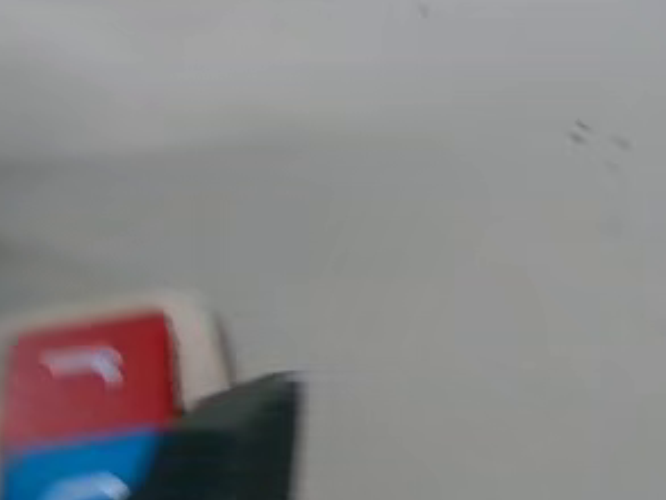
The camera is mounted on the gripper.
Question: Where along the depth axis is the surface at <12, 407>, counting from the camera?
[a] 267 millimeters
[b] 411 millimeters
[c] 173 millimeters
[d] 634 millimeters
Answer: [c]

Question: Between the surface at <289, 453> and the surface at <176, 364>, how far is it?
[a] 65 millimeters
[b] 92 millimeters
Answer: [b]

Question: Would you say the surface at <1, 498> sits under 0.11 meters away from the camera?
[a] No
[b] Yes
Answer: [a]

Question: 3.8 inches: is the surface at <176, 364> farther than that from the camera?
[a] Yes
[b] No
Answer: [a]

